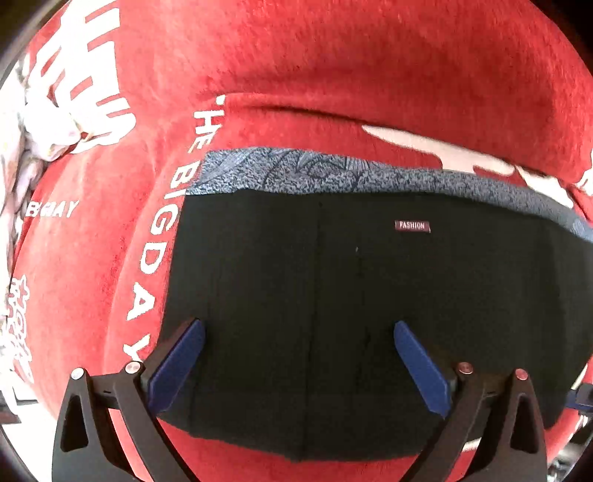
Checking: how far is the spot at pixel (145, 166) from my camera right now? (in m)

0.219 m

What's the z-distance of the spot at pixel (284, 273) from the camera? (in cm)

12.4 cm

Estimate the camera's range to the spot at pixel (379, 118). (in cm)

18.0 cm

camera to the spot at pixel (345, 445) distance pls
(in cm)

8.4 cm

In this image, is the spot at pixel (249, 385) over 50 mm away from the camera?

yes

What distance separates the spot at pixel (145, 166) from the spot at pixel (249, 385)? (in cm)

26.1 cm

